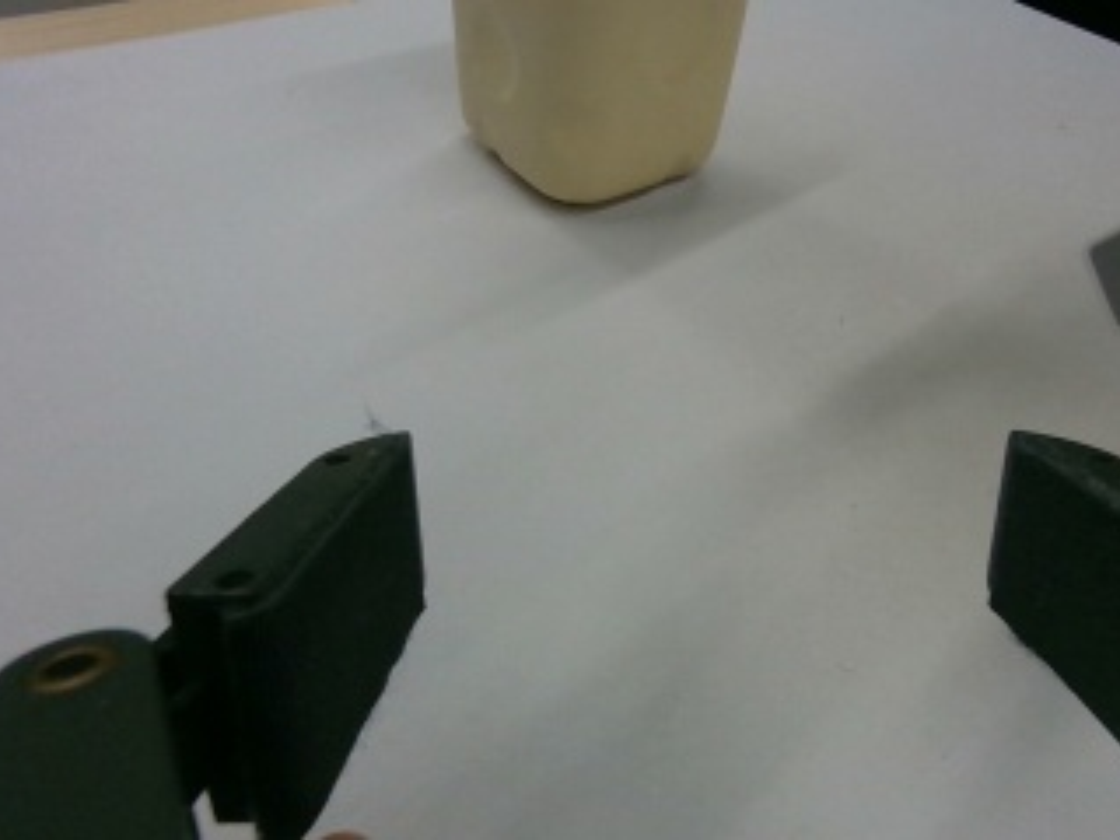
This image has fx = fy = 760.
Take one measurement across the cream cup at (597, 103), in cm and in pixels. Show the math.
Actual size ≈ 9.8 cm
Endpoints: (463, 103), (726, 103)
Apparent size = 726 - 463 = 263 px
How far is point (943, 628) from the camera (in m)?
0.185
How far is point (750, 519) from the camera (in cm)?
19.9
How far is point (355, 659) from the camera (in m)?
0.079
